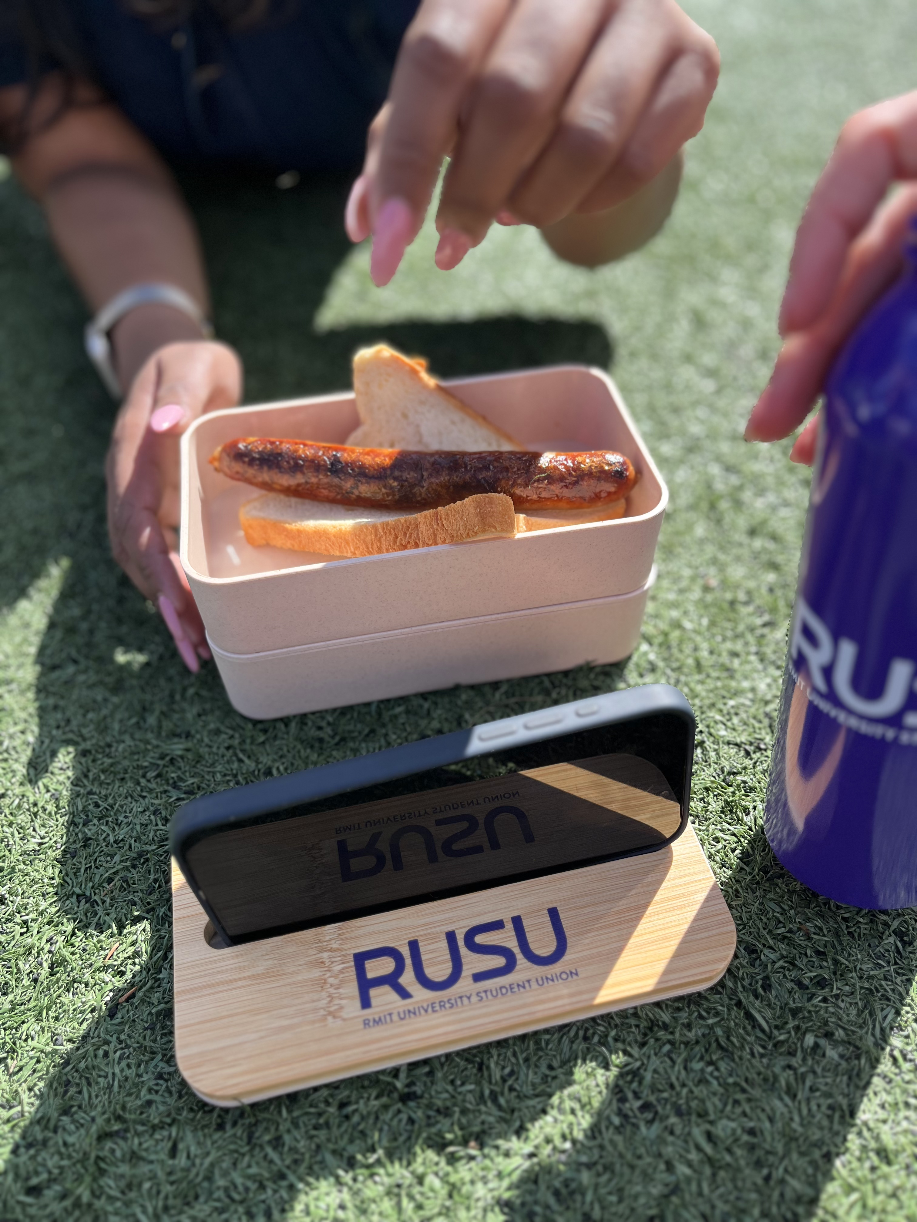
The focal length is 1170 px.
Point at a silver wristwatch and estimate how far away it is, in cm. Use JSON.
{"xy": [125, 307], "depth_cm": 54.7}
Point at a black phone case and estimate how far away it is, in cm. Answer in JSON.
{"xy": [423, 760], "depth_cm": 30.9}
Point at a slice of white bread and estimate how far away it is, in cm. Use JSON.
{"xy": [371, 524], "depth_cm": 38.7}
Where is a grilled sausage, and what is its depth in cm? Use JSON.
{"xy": [423, 474], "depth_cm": 38.8}
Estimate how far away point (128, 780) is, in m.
0.405
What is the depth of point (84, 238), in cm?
57.9
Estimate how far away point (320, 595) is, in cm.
37.3
